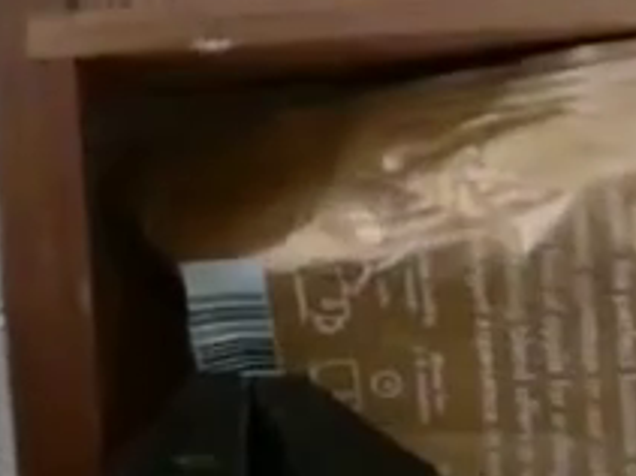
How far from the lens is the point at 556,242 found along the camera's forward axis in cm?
10.2

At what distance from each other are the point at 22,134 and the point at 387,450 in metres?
0.05

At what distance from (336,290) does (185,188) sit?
22mm

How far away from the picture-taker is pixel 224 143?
4.53 inches

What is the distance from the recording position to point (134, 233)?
11.3 cm

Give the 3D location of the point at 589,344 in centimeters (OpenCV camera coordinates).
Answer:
(2.6, 1.0, 10.1)

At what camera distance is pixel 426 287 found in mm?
101

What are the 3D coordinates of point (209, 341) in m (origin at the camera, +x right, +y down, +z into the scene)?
(-0.012, 0.011, 0.102)

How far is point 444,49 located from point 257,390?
0.04 metres

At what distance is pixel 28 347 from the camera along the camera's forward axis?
0.321 feet

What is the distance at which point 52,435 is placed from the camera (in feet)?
0.32

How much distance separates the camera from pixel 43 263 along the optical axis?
9.9cm

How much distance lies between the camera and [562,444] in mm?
102

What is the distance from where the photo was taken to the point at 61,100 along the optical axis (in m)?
0.10

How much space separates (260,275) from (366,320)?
12 millimetres

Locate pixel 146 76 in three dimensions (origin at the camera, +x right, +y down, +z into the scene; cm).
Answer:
(-2.0, -1.8, 11.1)

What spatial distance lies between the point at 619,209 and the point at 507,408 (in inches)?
0.87

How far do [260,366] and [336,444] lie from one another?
0.02 metres
